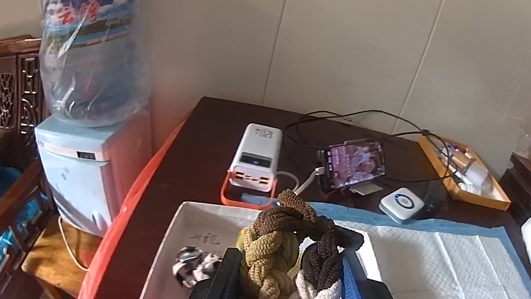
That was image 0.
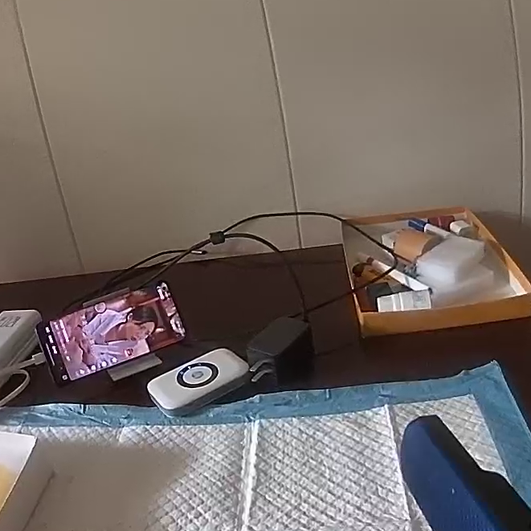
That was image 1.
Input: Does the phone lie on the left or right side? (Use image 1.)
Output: Left.
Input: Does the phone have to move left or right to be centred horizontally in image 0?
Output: Left.
